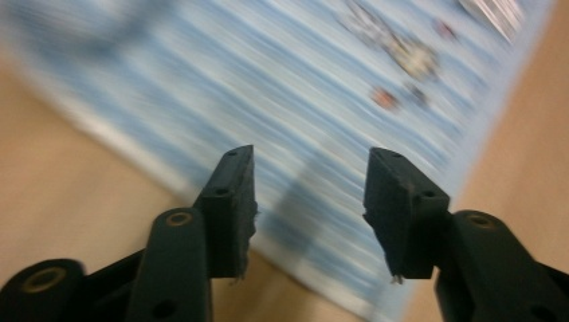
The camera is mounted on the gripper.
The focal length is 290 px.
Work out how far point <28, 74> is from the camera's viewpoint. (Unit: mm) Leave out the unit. 137
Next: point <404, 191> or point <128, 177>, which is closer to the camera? point <404, 191>
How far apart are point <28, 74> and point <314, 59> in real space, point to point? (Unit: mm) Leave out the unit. 139
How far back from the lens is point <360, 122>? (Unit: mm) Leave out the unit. 147
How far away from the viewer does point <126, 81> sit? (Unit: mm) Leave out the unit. 141
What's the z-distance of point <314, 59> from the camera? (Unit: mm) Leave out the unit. 154
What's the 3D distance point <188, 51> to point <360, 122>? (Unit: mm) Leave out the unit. 95
